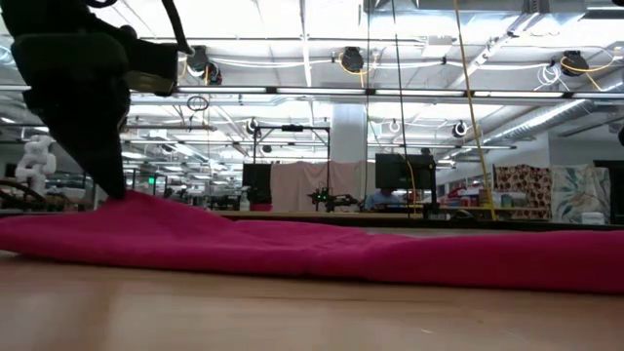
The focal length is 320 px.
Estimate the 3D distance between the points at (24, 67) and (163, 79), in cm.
12.3
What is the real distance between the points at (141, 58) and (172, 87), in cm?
3.9
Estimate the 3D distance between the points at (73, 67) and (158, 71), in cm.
9.2
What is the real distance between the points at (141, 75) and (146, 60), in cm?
1.6
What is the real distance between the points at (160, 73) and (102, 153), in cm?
8.4
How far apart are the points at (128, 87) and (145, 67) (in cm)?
4.6
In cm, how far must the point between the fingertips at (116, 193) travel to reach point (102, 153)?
3.7
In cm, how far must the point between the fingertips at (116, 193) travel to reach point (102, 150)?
3.9
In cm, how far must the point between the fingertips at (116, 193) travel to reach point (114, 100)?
7.9
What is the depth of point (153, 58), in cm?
27.9
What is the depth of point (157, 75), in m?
0.29
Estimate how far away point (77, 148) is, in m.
0.24
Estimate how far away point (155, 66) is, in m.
0.28
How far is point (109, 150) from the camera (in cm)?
25.4
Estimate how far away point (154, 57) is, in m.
0.28
